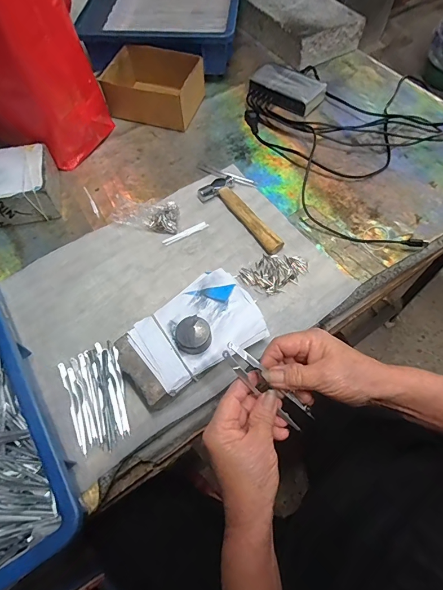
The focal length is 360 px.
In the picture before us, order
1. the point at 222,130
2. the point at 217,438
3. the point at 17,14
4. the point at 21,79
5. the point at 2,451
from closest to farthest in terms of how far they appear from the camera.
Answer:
the point at 217,438, the point at 2,451, the point at 17,14, the point at 21,79, the point at 222,130

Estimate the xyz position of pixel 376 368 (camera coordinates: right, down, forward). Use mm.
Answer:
(134, 64, 309)

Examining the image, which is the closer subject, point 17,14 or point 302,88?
point 17,14

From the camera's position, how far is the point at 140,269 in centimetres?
50.3

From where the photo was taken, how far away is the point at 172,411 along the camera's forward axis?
0.406 metres

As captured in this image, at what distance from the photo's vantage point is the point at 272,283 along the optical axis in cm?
48.5

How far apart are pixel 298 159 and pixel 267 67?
21.1cm

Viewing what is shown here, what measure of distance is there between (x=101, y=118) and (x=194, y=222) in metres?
0.256

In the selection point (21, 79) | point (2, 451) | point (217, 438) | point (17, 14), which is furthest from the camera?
point (21, 79)

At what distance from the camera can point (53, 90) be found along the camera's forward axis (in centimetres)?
50.7

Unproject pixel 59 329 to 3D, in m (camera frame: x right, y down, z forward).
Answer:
(-0.208, 0.044, 0.458)

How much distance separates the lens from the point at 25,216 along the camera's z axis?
20.80 inches

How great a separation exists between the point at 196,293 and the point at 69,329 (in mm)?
173

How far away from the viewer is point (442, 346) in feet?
3.191

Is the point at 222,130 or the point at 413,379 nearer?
the point at 413,379

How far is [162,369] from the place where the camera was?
392 millimetres

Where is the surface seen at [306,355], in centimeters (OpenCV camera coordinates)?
(7.7, 5.5, 32.4)

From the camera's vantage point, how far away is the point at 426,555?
0.216m

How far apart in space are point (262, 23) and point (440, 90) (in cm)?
111.3

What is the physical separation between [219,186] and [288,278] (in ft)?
0.599

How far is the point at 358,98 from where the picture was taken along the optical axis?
66.1cm

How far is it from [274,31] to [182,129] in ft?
0.976

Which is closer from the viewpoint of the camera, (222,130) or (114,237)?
(114,237)
